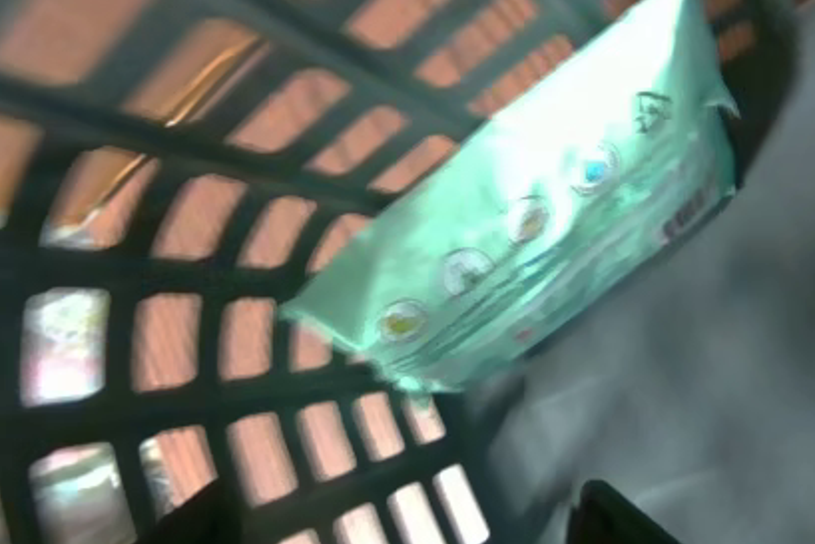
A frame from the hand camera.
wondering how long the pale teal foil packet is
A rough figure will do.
10 cm
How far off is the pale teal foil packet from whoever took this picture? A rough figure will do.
14 cm
